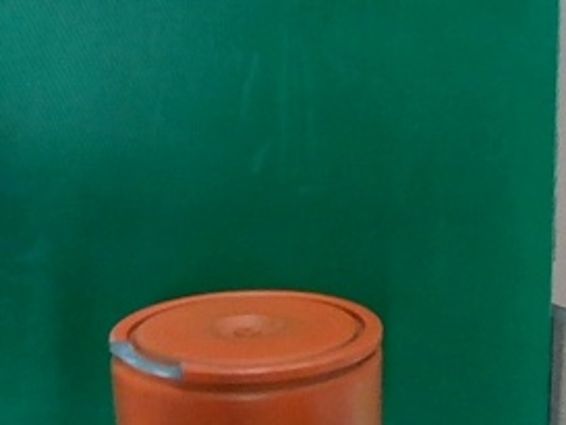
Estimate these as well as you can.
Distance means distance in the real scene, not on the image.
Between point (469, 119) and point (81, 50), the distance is 8.8 cm.
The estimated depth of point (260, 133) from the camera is 17.8 cm.
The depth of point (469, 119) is 18.7 cm.
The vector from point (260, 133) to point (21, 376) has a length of 7.3 cm.
